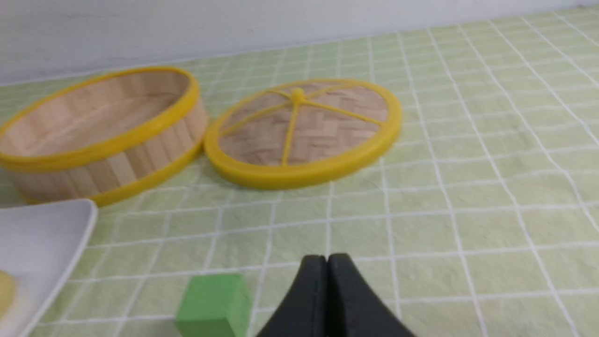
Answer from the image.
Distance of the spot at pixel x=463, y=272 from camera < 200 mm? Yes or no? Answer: no
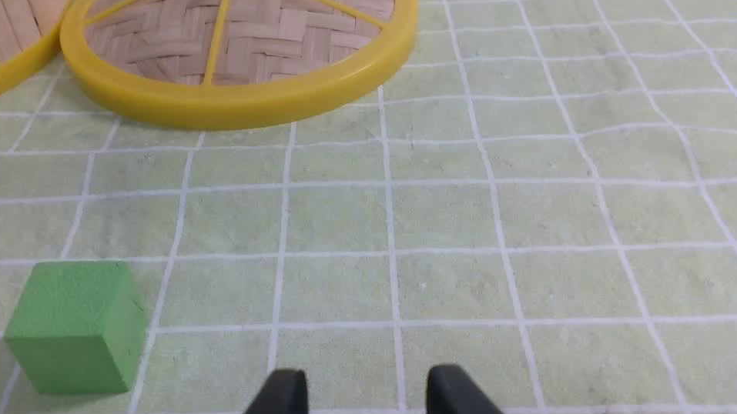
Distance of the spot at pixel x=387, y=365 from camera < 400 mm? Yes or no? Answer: yes
